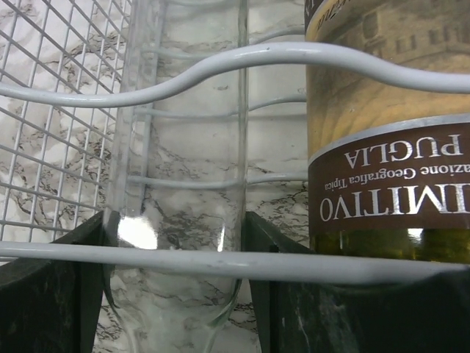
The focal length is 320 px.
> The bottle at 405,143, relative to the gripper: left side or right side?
Right
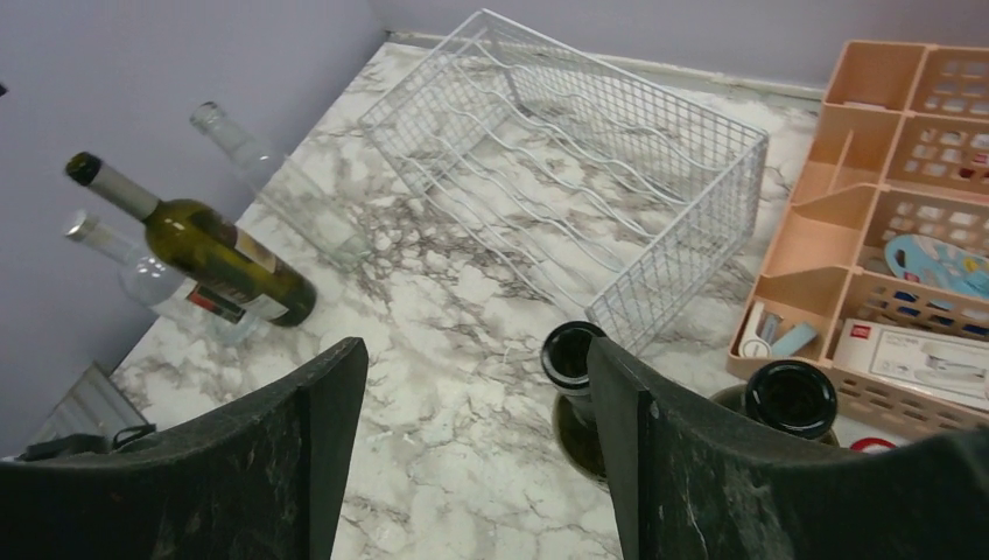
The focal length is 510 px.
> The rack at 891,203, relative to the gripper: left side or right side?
Right
